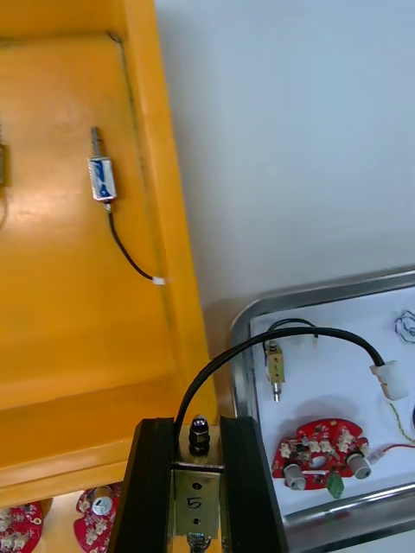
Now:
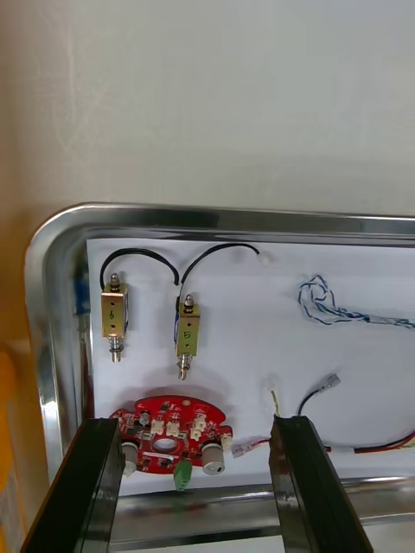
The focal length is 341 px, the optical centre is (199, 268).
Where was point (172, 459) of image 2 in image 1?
[324, 473]
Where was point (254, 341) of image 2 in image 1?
[370, 367]
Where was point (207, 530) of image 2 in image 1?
[366, 530]
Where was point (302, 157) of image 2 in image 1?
[379, 235]
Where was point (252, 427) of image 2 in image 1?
[379, 436]
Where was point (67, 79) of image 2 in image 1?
[229, 221]
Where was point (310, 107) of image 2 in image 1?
[379, 203]
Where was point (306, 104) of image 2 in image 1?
[375, 201]
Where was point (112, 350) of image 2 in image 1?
[274, 393]
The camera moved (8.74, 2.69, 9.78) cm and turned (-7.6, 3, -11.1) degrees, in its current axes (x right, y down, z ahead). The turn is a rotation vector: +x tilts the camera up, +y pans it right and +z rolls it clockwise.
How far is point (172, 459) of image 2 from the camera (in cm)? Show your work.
Match in image 1: (324, 473)
Lens distortion: small
Corrected for the turn = (324, 473) rotated by (7.6, -3, 11.1) degrees = (262, 430)
Disparity in x = 262 − 172 = 90 px
Pixels from centre = 262 − 199 = 63 px
Depth = (focal length × move right − pixels from centre × move ahead) ÷ disparity = (341 × 8.74 − 63 × 9.78) ÷ 90 = (2980.34 − 616.14) ÷ 90 = 2364.2 ÷ 90 = 26.3 cm
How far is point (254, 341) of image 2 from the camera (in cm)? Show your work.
Match in image 1: (370, 367)
Lens distortion: small
Corrected for the turn = (370, 367) rotated by (7.6, -3, 11.1) degrees = (326, 345)
Disparity in x = 326 − 254 = 72 px
Pixels from centre = 326 − 199 = 127 px
Depth = (focal length × move right − pixels from centre × move ahead) ÷ disparity = (341 × 8.74 − 127 × 9.78) ÷ 72 = (2980.34 − 1242.06) ÷ 72 = 1738.28 ÷ 72 = 24.1 cm
